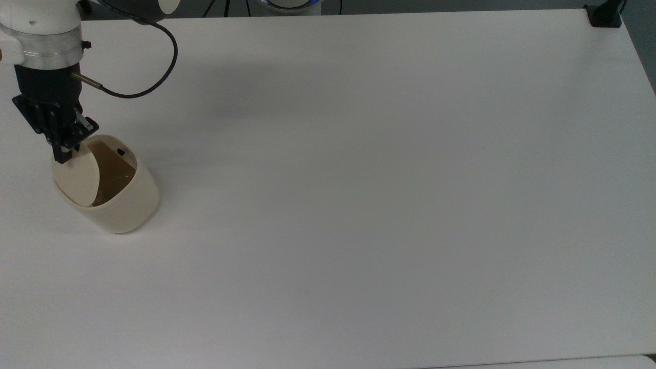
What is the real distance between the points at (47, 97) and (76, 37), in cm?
8.9
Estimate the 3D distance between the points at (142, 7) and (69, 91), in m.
0.15
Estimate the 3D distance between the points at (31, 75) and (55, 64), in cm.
3.6
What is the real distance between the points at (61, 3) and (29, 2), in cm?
3.2
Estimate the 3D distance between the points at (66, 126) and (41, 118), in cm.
3.4
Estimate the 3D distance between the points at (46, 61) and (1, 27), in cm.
5.5
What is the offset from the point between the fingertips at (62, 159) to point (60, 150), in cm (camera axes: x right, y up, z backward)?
1.0, 1.2, 2.3
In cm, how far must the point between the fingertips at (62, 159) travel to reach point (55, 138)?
5.5
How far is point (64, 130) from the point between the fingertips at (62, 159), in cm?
6.8
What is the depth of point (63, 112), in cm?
62.3
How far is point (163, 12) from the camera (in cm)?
57.9
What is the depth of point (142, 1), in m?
0.55
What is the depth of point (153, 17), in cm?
58.0
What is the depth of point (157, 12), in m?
0.57
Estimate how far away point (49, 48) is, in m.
0.54
